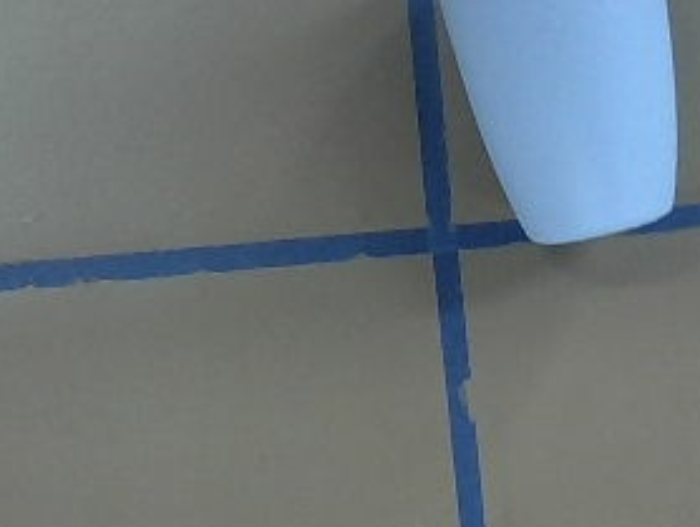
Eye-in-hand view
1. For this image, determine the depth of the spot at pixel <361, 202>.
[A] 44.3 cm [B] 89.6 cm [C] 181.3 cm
[A]
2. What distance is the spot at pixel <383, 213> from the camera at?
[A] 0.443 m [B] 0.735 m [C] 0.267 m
[A]
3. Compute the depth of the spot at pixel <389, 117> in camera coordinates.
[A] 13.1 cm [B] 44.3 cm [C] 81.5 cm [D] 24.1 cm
[B]
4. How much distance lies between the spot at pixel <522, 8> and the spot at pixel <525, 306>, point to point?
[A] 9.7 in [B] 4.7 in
[B]
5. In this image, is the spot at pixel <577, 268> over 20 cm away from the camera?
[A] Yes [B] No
[A]
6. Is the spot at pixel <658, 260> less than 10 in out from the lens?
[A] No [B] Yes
[A]
